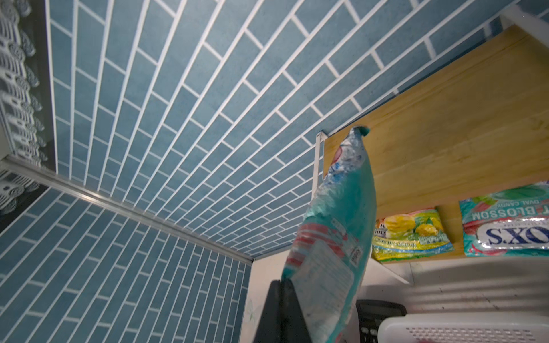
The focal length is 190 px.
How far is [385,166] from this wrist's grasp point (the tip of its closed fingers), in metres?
0.260

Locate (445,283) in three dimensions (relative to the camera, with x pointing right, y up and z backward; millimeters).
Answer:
(369, -216, -429)

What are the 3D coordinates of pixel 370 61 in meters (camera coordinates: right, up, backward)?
(0.154, 0.187, -0.327)

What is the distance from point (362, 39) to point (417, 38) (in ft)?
0.263

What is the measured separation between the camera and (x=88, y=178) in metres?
0.661

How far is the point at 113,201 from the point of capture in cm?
74.0

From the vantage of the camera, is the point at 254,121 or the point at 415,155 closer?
the point at 415,155

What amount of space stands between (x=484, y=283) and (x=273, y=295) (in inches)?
21.09

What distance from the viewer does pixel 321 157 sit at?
0.415 meters

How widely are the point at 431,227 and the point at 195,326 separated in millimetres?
890

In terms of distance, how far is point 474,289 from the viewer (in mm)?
391

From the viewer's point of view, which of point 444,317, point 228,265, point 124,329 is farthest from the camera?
point 228,265

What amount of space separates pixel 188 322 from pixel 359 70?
97.3 cm

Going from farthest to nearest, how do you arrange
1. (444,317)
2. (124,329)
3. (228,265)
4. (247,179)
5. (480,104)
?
1. (228,265)
2. (124,329)
3. (247,179)
4. (444,317)
5. (480,104)

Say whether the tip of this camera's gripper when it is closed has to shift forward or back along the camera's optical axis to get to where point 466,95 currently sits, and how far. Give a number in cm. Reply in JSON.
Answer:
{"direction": "forward", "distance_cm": 15.7}

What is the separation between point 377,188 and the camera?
11.09 inches

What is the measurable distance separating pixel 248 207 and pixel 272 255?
1.114ft

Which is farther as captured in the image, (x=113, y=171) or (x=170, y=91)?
(x=113, y=171)

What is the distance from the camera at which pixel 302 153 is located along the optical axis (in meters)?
0.488

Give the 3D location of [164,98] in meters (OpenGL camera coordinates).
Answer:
(-0.244, 0.162, -0.411)

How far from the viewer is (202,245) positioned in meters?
0.928

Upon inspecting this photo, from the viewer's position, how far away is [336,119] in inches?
16.14

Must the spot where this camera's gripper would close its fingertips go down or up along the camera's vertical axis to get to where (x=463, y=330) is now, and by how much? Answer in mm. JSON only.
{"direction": "down", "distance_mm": 186}

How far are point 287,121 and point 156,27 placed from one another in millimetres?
272

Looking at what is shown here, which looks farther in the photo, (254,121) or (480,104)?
(254,121)

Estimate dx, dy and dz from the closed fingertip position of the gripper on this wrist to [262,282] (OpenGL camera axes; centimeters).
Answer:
(-7.5, -39.0, -79.2)

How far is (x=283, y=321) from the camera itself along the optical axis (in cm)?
6.9
